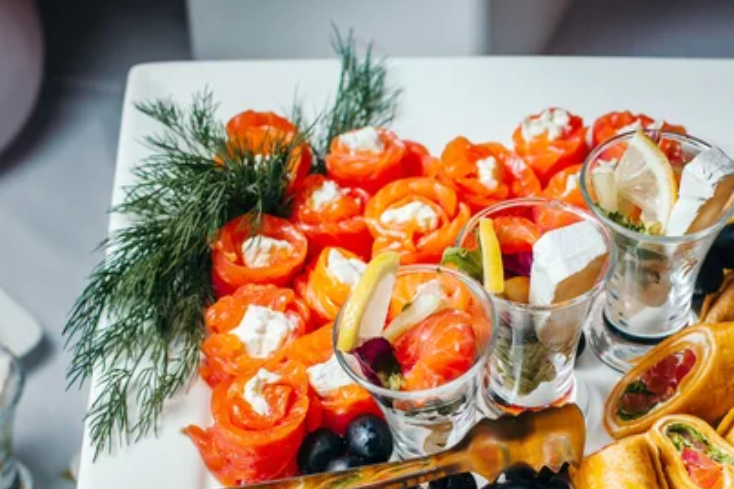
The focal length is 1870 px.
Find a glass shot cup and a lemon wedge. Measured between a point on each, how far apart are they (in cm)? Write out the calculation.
Glass shot cup: pixel (645, 264), depth ≈ 65.6 cm
Lemon wedge: pixel (647, 182), depth ≈ 64.9 cm
Difference across the image ≈ 2.8 cm
Depth difference = 65.6 - 64.9 = 0.7 cm
Straight-line distance = √(difference across the image² + depth difference²) = √(2.8² + 0.7²) = 2.9 cm
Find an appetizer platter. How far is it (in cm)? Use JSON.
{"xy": [684, 444], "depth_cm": 63.7}
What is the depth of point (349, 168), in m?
0.696
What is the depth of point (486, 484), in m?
0.646
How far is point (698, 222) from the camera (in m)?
0.637
